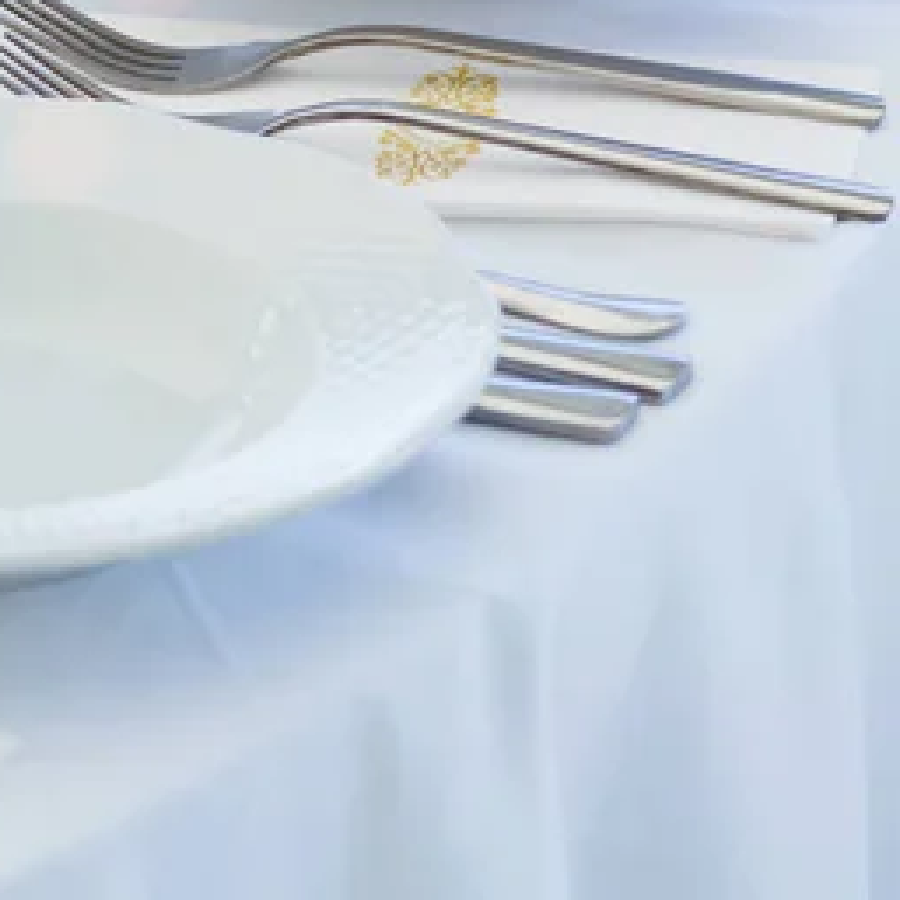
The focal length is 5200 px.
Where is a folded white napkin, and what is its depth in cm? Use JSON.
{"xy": [534, 103], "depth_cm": 113.8}
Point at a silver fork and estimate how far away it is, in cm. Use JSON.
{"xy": [527, 138], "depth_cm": 110.3}
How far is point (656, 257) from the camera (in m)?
1.08
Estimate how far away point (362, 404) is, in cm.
96.6
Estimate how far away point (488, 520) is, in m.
0.99
